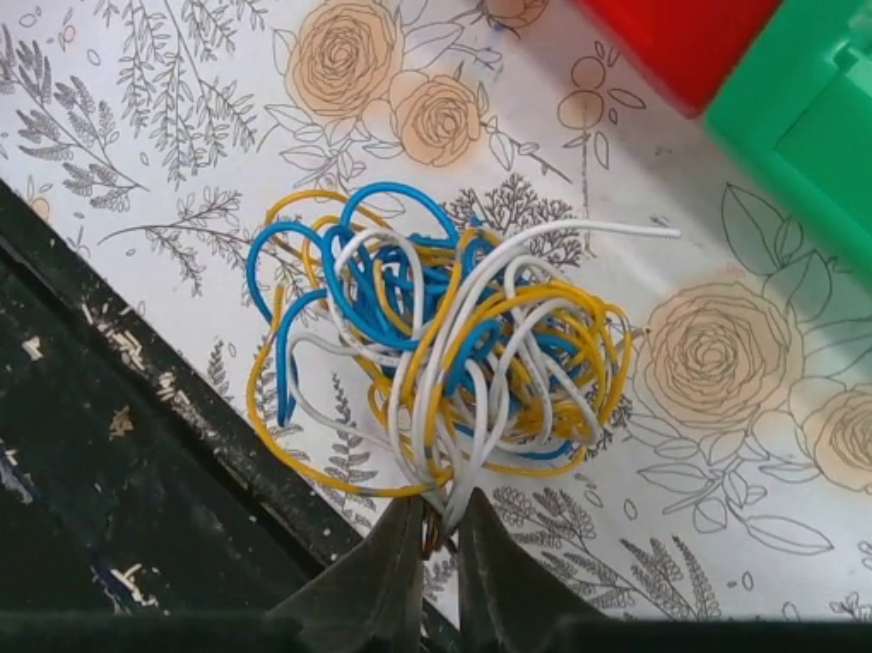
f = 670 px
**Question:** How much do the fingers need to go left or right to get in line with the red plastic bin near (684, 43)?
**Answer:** Right: 0.049 m

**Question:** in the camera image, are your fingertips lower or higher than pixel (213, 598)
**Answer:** Higher

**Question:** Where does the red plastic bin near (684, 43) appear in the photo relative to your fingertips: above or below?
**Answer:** Above

